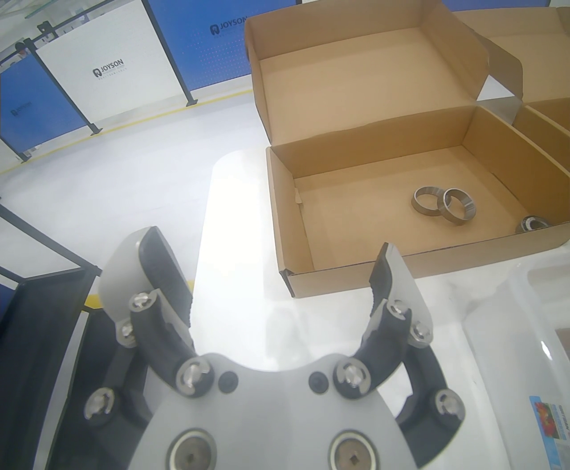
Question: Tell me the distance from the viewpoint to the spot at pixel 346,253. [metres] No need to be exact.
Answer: 0.27 metres

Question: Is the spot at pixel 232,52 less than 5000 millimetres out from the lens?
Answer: yes

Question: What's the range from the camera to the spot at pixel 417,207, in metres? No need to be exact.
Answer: 0.28 metres

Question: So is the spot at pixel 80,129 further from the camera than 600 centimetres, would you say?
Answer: no

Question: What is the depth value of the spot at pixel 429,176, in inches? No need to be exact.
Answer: 12 inches

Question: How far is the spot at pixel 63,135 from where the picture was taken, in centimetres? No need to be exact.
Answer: 278 centimetres

